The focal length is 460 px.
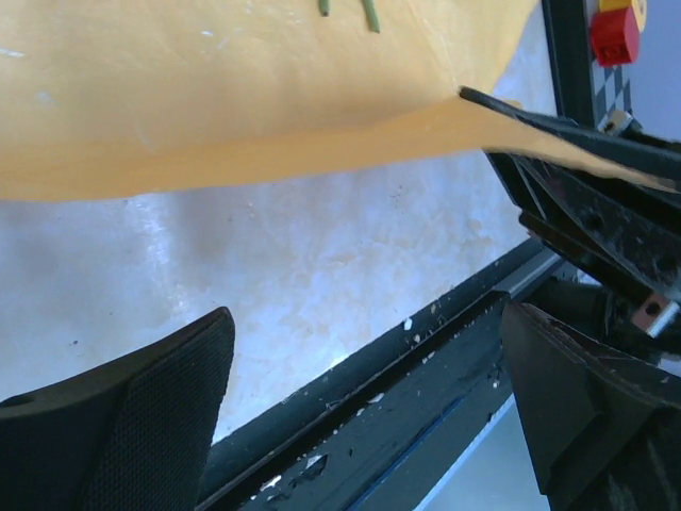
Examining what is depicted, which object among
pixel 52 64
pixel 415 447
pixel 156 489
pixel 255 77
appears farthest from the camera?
pixel 415 447

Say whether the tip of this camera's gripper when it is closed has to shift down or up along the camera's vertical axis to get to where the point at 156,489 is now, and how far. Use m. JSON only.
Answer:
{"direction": "down", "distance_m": 0.029}

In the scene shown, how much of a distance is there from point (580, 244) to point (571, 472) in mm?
143

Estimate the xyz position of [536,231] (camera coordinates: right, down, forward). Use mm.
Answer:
(106, -13, 241)

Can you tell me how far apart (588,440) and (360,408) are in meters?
0.235

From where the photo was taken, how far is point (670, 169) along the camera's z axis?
174 mm

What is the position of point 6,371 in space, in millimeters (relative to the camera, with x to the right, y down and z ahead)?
(-119, 41, 171)

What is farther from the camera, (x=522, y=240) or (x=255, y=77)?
(x=522, y=240)

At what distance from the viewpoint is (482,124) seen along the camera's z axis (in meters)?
0.192

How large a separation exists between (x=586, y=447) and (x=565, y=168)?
0.448 ft

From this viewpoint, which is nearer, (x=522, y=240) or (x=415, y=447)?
(x=415, y=447)

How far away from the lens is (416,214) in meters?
0.334

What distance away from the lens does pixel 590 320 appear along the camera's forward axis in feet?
1.473

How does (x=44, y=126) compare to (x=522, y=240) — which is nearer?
(x=44, y=126)

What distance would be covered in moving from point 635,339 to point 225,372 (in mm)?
406

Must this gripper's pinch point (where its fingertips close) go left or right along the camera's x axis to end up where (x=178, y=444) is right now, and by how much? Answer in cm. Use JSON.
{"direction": "left", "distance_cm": 4.8}

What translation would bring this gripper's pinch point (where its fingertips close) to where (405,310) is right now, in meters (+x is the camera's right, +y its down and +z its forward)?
(0.038, 0.021, 0.190)

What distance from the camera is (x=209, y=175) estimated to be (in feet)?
0.705

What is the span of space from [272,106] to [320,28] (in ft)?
0.186

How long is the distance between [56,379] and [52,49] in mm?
121

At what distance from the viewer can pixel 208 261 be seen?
221 mm

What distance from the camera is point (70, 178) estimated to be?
176 millimetres

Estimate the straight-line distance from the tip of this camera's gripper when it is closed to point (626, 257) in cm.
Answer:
11.4

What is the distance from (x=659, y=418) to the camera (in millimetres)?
68

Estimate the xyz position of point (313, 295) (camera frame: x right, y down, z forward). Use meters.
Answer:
(-0.015, 0.023, 0.271)

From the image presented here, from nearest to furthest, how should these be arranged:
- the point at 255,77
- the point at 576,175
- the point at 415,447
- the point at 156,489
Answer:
the point at 156,489 < the point at 576,175 < the point at 255,77 < the point at 415,447

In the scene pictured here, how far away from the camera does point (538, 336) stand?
118 mm
